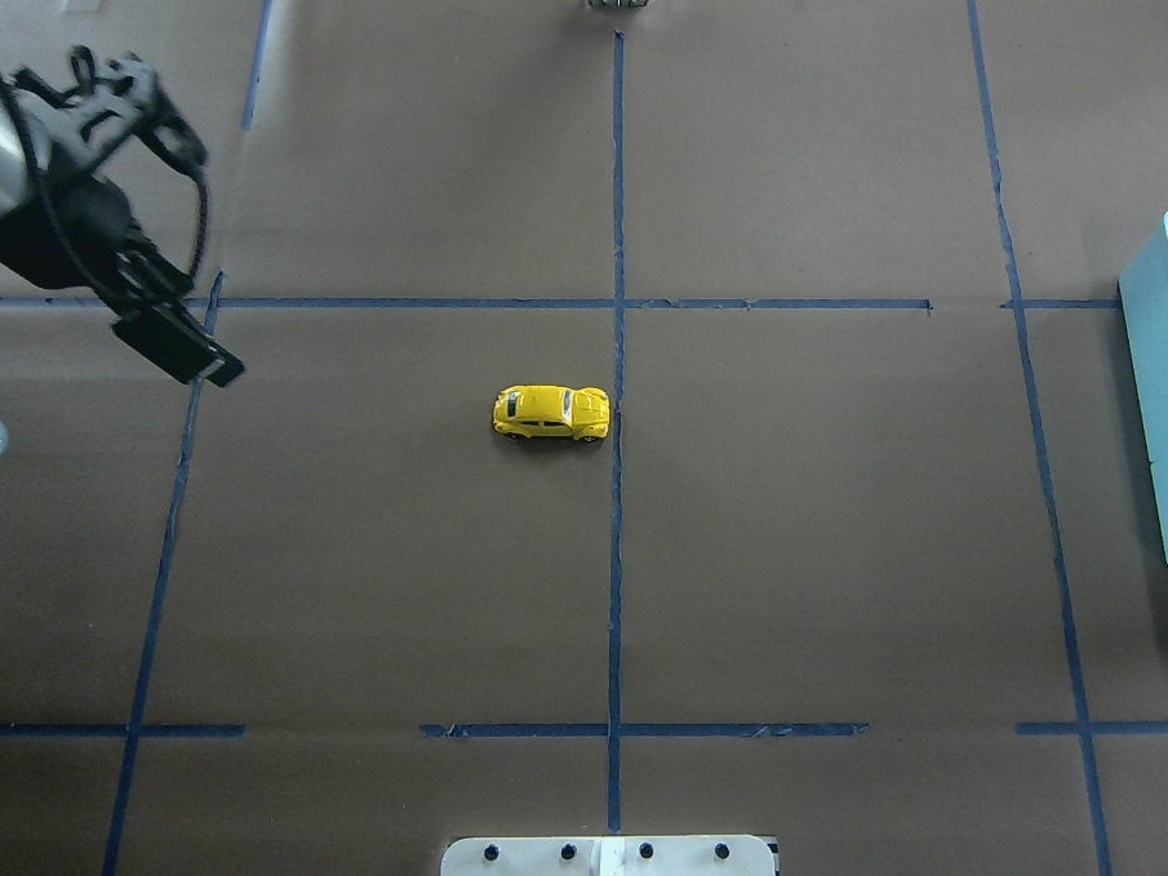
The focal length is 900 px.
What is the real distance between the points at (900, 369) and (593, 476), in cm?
31.6
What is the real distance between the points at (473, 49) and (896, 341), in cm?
56.9
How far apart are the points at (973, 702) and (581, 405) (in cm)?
42.7
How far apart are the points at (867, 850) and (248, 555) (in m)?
0.585
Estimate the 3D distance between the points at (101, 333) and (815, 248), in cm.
71.7
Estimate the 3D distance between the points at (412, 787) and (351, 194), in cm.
58.3
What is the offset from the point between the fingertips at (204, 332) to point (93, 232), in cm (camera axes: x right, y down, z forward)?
0.2, -4.4, -13.3
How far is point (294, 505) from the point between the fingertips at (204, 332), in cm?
23.5
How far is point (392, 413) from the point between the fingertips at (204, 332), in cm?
23.8
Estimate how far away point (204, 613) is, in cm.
78.9
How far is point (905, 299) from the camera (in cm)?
90.1
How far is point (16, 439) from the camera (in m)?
0.845
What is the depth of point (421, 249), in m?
0.921
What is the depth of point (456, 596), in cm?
79.6
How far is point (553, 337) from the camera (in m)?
0.887
